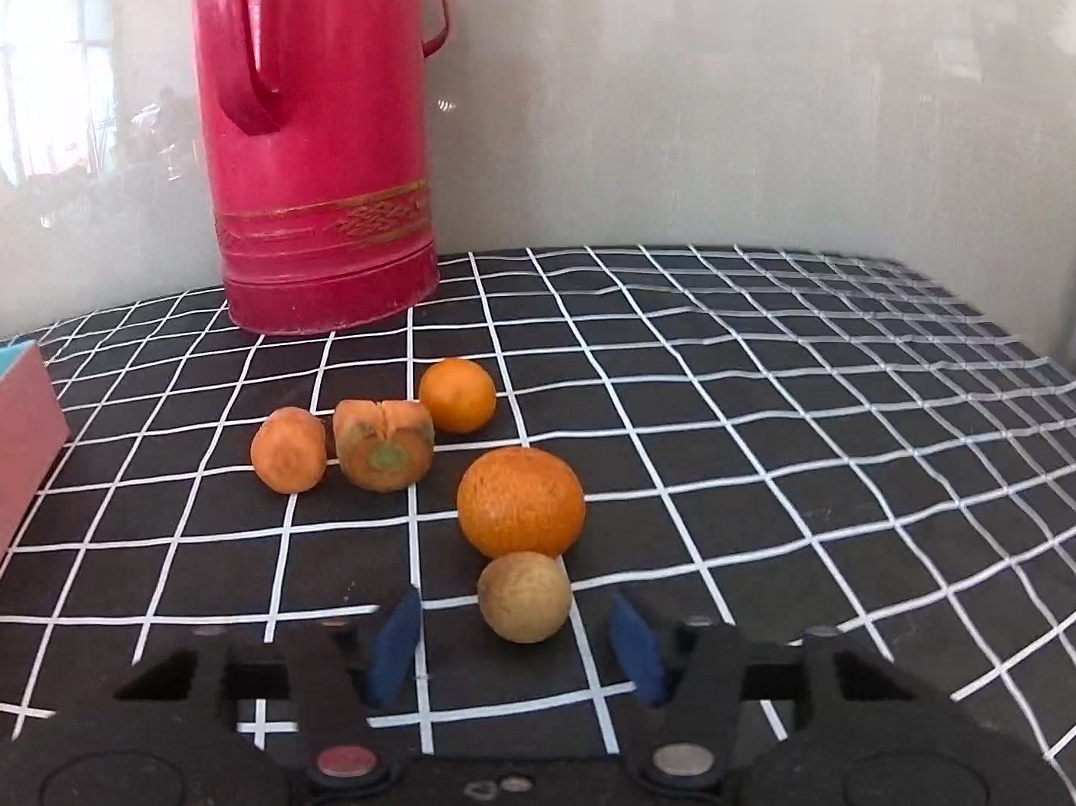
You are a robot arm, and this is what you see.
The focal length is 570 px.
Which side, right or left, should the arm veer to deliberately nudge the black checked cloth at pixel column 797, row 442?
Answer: right
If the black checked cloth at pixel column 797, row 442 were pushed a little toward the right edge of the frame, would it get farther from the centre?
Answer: yes
